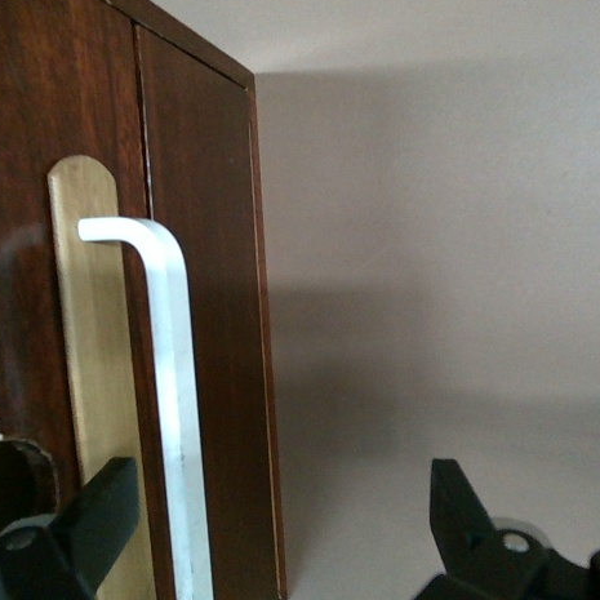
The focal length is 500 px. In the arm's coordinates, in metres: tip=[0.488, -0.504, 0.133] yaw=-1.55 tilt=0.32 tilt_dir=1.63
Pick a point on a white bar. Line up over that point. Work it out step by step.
White bar: pixel (176, 394)
Going straight down, the gripper lands at: (373, 375)
Gap right in the picture ≈ -0.032 m
Gap up in the picture ≈ 0.032 m (measured in the arm's xy plane; from this camera angle, the point appears below the landing spot)
Picture right, in the arm's axes = (cos(yaw), sin(yaw)) = (cos(-1.55), sin(-1.55)) = (0.021, -1.000)
Picture up, in the arm's axes = (-sin(yaw), cos(yaw)) = (1.000, 0.021)
Move = gap right × picture right + gap up × picture up = -0.032 × (0.021, -1.000) + 0.032 × (1.000, 0.021) = (0.031, 0.033) m
New position = tip + move = (0.488, -0.504) + (0.031, 0.033) = (0.519, -0.471) m
Length of the move = √(0.031² + 0.033²) = 0.045 m
Lined up already (within 0.02 m)? 0.045 ≥ 0.02, so no
